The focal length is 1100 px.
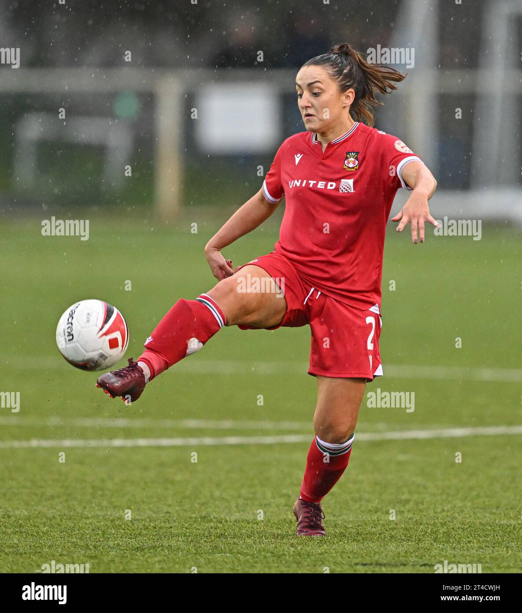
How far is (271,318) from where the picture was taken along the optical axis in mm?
4969

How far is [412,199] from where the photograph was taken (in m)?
4.48

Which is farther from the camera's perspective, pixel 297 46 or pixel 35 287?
pixel 297 46

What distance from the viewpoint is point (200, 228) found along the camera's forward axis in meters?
23.2

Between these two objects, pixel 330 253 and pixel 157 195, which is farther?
pixel 157 195

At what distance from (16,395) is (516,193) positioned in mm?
16205

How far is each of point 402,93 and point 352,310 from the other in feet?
64.1

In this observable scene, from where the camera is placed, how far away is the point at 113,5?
31.1 meters

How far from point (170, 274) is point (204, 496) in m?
11.5

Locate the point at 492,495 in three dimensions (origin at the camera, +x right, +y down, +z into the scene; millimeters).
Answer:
(1278, 1044, 6070)

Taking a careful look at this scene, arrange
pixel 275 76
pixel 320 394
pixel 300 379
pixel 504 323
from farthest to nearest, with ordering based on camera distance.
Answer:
pixel 275 76 → pixel 504 323 → pixel 300 379 → pixel 320 394

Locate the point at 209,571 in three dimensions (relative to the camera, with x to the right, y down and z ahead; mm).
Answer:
(-204, 1048, 4352)

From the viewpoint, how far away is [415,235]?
434 cm

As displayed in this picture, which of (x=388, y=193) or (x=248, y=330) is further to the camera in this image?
(x=248, y=330)

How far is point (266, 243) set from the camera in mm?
20219

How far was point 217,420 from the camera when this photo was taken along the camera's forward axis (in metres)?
8.36

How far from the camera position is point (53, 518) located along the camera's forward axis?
17.7 ft

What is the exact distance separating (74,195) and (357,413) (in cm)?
2021

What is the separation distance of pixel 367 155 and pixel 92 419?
398cm

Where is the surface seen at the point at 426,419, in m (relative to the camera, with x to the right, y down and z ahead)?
(1.27, 0.86, 8.42)

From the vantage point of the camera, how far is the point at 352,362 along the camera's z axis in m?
5.04

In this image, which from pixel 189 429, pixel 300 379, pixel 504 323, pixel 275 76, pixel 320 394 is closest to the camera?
pixel 320 394

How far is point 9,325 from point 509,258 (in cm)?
966
